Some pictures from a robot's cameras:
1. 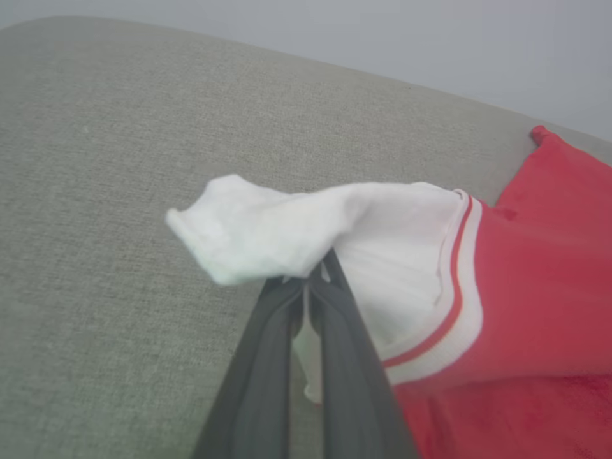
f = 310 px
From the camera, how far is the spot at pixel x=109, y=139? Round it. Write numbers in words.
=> Twenty centimetres
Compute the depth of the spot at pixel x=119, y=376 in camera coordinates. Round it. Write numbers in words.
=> Thirteen centimetres
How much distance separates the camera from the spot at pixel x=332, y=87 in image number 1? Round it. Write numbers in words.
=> Thirty-two centimetres
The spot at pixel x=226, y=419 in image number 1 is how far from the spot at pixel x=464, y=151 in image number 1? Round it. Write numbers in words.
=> Twenty-nine centimetres
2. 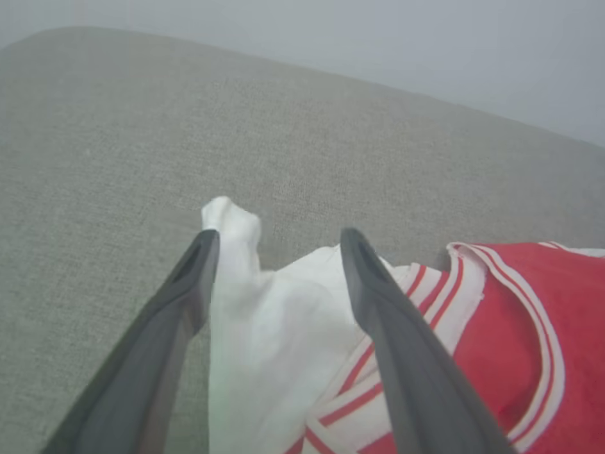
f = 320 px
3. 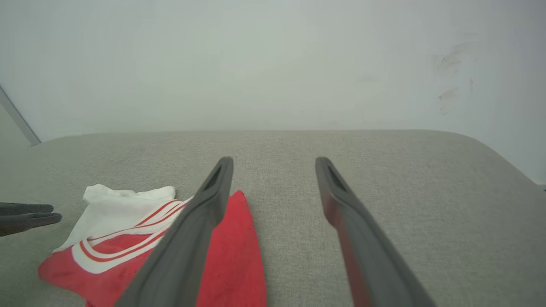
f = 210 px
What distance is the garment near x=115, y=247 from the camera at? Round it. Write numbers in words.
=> Twenty-one centimetres
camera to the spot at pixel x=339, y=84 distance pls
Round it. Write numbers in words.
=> Fifty-five centimetres
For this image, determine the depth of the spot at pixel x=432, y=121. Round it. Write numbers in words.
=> Fifty-seven centimetres
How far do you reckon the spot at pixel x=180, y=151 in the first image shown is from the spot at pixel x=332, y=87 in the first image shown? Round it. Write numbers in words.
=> Eighteen centimetres
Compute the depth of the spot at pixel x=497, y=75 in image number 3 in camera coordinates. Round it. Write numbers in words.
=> Forty-nine centimetres
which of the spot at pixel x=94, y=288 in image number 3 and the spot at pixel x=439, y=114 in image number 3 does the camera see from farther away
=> The spot at pixel x=439, y=114 in image number 3
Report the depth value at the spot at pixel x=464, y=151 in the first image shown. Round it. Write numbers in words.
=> Twenty-seven centimetres
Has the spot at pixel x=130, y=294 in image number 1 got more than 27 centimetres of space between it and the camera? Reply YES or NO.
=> NO
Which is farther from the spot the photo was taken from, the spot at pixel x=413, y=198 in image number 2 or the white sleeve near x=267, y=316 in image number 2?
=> The spot at pixel x=413, y=198 in image number 2
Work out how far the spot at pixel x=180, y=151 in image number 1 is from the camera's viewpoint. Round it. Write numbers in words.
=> Twenty-one centimetres
